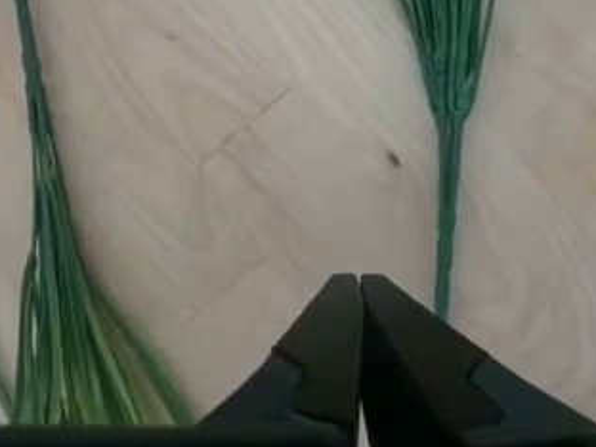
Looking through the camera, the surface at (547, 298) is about 8.6 inches away.
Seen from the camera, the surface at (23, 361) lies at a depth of 9.9 inches.
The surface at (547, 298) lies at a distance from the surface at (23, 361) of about 8.0 inches.
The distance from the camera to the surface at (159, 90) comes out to 9.3 inches.
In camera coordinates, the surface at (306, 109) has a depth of 9.0 inches.
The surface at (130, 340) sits 9.5 inches from the camera.
